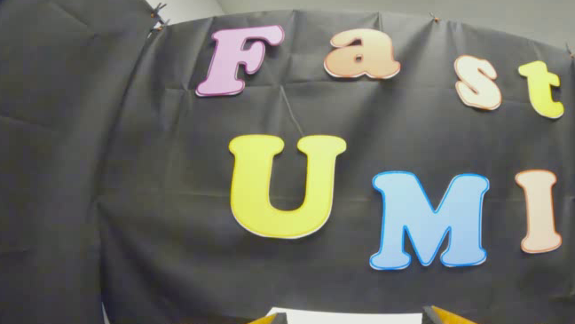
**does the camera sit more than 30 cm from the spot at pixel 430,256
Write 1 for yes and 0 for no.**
1

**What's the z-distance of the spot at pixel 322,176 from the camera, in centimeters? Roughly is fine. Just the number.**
79

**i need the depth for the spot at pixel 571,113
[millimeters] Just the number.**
647

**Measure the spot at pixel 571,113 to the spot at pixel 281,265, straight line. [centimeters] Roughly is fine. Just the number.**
121

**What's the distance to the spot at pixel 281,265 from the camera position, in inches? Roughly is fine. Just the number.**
29

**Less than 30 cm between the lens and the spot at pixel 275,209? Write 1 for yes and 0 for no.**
0

